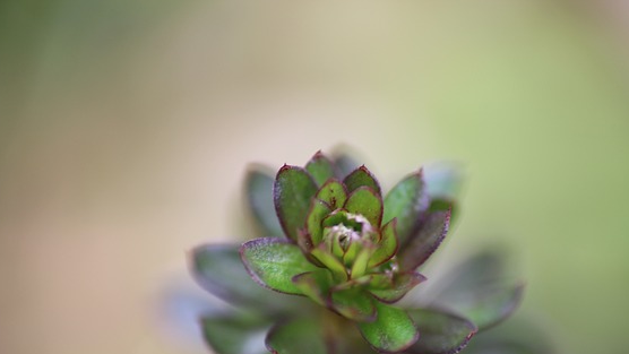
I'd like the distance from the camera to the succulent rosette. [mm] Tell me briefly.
Close to 71 mm.
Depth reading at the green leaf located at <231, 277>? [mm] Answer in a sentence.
It's roughly 78 mm from the lens.
